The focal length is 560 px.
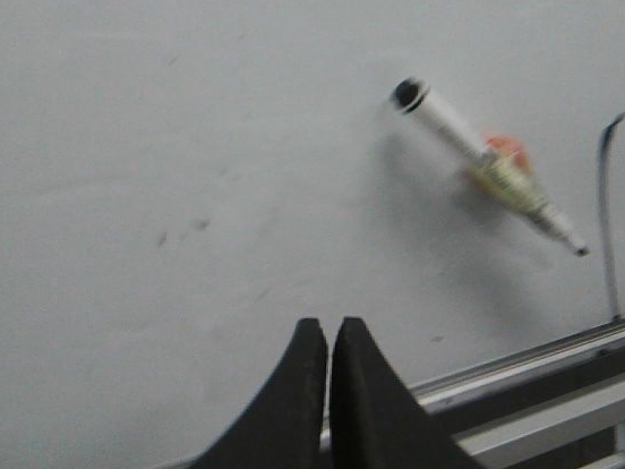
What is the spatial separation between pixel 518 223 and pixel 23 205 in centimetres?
23.4

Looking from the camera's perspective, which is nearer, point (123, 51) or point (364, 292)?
point (123, 51)

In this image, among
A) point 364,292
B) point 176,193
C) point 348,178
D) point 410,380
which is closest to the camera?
point 176,193

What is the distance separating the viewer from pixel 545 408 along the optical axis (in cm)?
34.7

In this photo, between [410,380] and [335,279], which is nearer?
[335,279]

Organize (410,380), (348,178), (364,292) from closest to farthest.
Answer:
(348,178) → (364,292) → (410,380)

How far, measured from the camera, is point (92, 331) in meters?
0.243

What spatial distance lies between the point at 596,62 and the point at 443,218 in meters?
0.114

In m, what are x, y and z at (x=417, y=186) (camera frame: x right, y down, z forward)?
(0.051, -0.024, 0.271)

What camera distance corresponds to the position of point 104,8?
0.685ft

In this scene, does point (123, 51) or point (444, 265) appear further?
point (444, 265)

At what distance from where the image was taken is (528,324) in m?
0.318

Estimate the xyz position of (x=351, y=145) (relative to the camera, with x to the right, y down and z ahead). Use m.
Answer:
(0.018, -0.041, 0.254)

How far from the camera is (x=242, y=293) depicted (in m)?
0.259

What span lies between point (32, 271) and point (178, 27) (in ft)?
0.370

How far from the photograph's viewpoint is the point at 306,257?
0.865ft

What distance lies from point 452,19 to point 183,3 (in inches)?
4.75

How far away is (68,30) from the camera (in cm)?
20.7

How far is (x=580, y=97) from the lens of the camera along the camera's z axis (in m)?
0.286

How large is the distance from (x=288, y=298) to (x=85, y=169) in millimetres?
105

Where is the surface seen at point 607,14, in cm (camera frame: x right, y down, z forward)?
(15.1, -11.2, 27.7)

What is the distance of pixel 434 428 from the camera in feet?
0.252

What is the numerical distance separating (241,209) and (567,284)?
0.642ft
